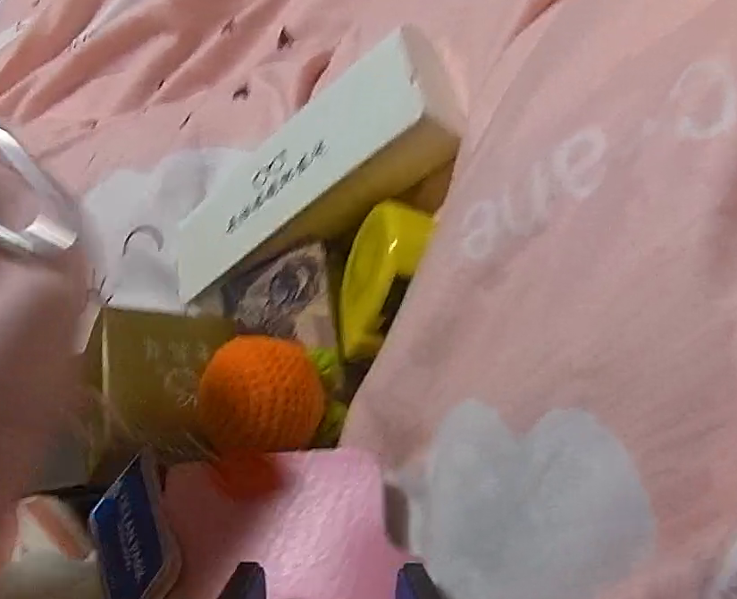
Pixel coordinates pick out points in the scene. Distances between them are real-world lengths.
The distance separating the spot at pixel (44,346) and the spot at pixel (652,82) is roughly 14.5cm.
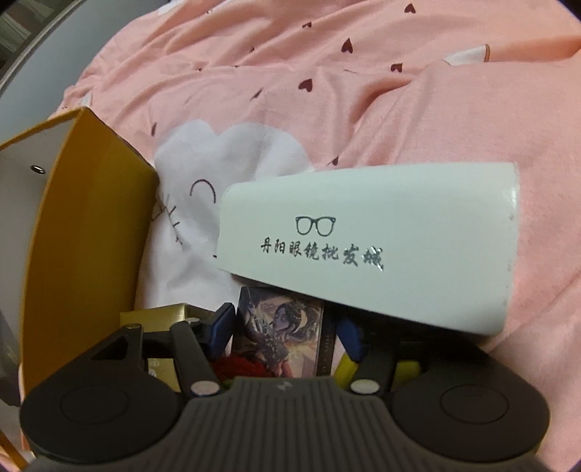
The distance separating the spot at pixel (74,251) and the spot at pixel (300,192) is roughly 15.1cm.
